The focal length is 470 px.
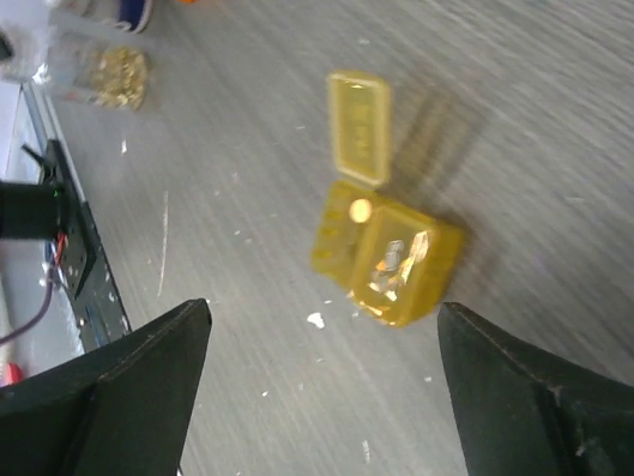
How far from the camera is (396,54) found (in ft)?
0.650

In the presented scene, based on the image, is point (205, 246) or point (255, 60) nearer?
point (255, 60)

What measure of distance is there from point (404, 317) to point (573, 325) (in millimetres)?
54

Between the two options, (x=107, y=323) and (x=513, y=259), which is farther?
(x=107, y=323)

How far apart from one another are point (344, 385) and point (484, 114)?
132 mm

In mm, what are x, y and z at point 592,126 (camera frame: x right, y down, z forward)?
(84, -34, 141)

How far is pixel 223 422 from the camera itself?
0.966 feet

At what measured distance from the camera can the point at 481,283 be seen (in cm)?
16.7

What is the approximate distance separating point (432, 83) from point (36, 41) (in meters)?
0.296

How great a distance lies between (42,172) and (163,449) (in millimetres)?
543

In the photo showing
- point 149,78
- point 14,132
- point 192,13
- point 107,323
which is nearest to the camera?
point 192,13

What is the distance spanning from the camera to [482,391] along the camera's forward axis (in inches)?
4.05

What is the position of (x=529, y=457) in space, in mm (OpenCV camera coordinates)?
(37, 38, 78)

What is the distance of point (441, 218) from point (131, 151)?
314 mm

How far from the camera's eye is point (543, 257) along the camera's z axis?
0.151m

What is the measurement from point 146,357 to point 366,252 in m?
0.096

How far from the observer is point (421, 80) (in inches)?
7.42

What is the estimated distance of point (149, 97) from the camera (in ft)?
1.249

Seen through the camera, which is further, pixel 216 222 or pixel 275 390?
pixel 216 222

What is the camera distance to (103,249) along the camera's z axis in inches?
18.03

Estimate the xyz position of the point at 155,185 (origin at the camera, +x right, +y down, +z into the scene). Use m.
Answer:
(-0.126, -0.041, 0.370)

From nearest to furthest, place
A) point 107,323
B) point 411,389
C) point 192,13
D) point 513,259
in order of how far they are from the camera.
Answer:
point 513,259
point 411,389
point 192,13
point 107,323

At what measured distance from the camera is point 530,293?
0.506 ft
